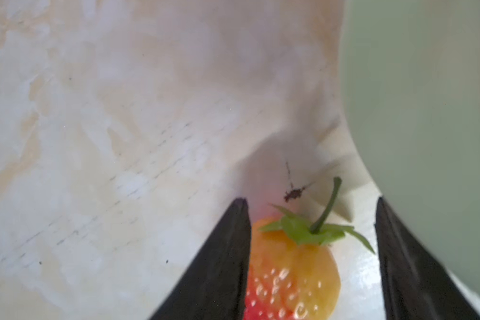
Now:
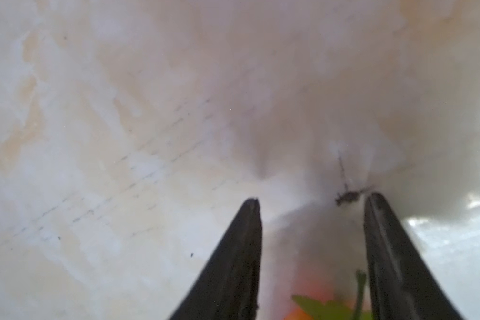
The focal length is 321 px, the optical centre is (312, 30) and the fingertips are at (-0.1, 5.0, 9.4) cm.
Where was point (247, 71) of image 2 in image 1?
[218, 100]
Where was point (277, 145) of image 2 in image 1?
[240, 156]
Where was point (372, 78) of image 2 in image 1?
[307, 101]
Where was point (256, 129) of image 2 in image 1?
[225, 145]
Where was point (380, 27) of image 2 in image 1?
[311, 65]
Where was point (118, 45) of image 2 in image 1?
[115, 83]
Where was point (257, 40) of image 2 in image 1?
[227, 77]
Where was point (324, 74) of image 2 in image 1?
[275, 99]
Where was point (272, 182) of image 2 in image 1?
[237, 188]
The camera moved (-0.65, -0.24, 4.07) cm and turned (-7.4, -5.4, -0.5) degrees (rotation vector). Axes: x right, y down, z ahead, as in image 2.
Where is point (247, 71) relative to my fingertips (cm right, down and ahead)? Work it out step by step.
In image 1: (218, 100)
Lens distortion: small, but non-square pixels can throw off triangulation
Estimated depth ≈ 9.8 cm
Right of the camera = (x - centre x) · depth / focal length = (247 - 312) · 9.8 / 321 = -2.0 cm
Down from the camera = (y - centre y) · depth / focal length = (71 - 30) · 9.8 / 321 = 1.3 cm
From the fingertips = (right, down, depth) - fingertips = (-2.0, 1.3, 9.8) - (-0.1, 5.0, 9.4) = (-1.9, -3.7, 0.4) cm
If I closed now, would that point be between the fingertips? no
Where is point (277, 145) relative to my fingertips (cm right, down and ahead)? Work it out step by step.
In image 1: (240, 156)
Lens distortion: small
With the camera's turn undone = (240, 156) rotated by (7.4, 5.4, 0.5) degrees = (273, 108)
Shift in y = 108 - 145 = -37 px
Pixels from centre = 108 - 30 = 78 px
Depth = (focal length · move down - pixels from centre · move ahead) / shift = (321 · (-0.24) - 78 · 4.07) / (-37) = (-77.04 - 317.46) / (-37) = -394.5 / (-37) = 10.7 cm
Right of the camera ≈ -1.2 cm
Down from the camera ≈ 3.5 cm
From the fingertips = (right, down, depth) - fingertips = (-1.2, 3.5, 10.7) - (-0.1, 5.0, 9.4) = (-1.1, -1.5, 1.3) cm
If I closed now, would that point be between the fingertips? no
